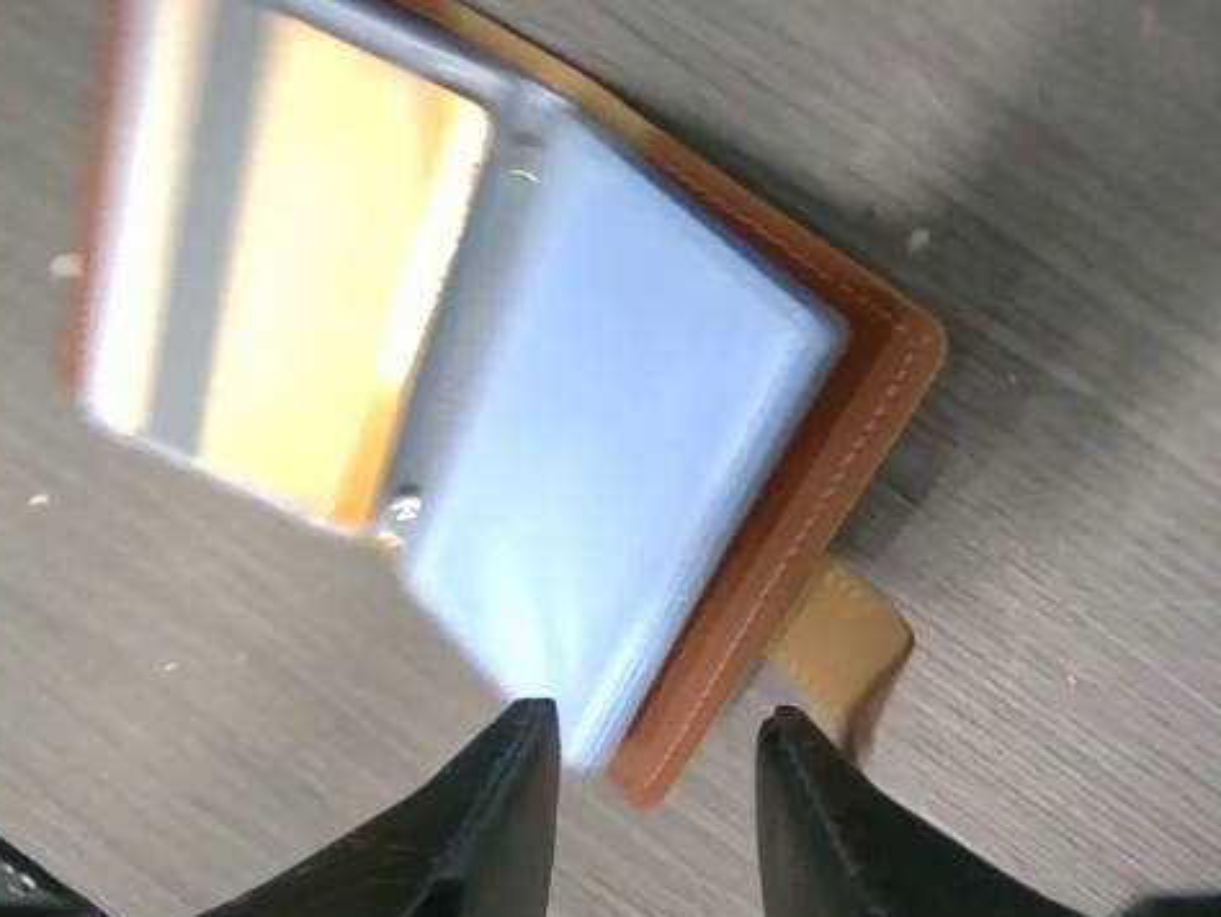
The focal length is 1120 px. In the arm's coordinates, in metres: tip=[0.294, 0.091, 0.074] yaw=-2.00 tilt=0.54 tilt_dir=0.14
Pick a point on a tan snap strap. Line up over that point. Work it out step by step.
Tan snap strap: pixel (841, 642)
Spot straight below the gripper: (720, 617)
Error right in the picture ≈ 0.017 m
Error up in the picture ≈ -0.011 m
Picture right, in the arm's axes = (cos(yaw), sin(yaw)) = (cos(-2.00), sin(-2.00)) = (-0.416, -0.909)
Picture up, in the arm's axes = (-sin(yaw), cos(yaw)) = (0.909, -0.416)
Move = error right * picture right + error up * picture up = 0.017 * (-0.416, -0.909) + (-0.011) * (0.909, -0.416) = (-0.017, -0.011) m
New position = tip + move = (0.294, 0.091) + (-0.017, -0.011) = (0.277, 0.080) m
Distance to move = sqrt((-0.017)^2 + (-0.011)^2) = 0.02025 m
Lined up before the move (within 0.02 m)? 0.02025 >= 0.02, so no
